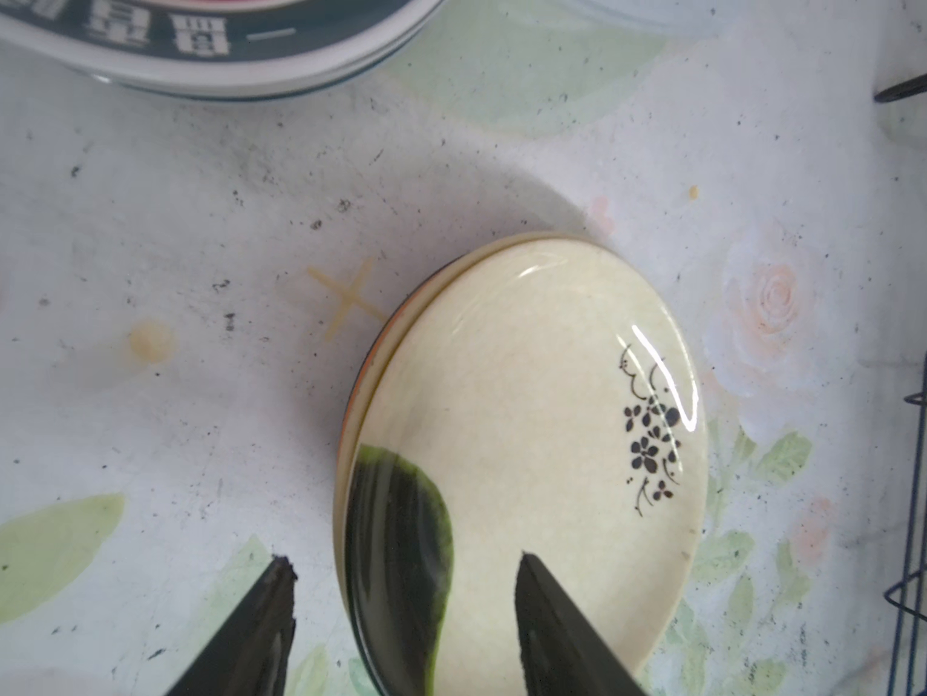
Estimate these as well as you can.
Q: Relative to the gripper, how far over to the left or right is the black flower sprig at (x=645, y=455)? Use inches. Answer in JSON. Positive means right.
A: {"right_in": 3.9}
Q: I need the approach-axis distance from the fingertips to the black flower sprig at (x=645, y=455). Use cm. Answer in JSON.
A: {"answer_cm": 7.0}
